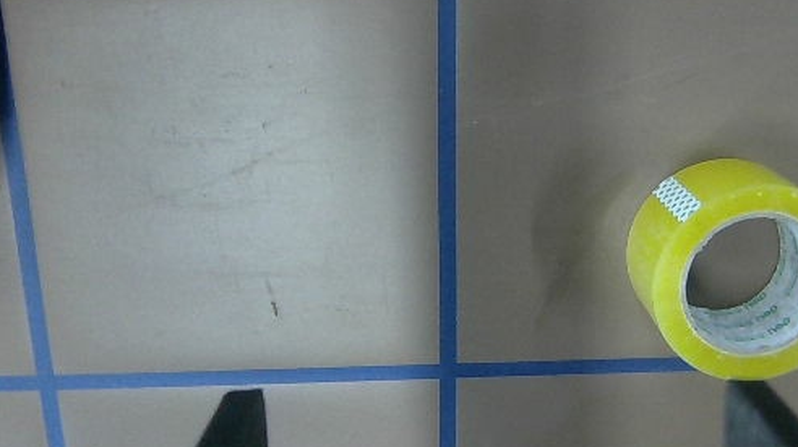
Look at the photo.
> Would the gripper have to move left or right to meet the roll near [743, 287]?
From what I can see, right.
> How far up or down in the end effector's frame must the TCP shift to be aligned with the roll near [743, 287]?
The gripper should go 6.4 cm down.
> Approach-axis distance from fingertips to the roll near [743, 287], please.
About 28.3 cm, forward only.
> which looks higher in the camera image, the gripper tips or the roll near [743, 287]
In the camera image, the roll near [743, 287] appears higher than the gripper tips.
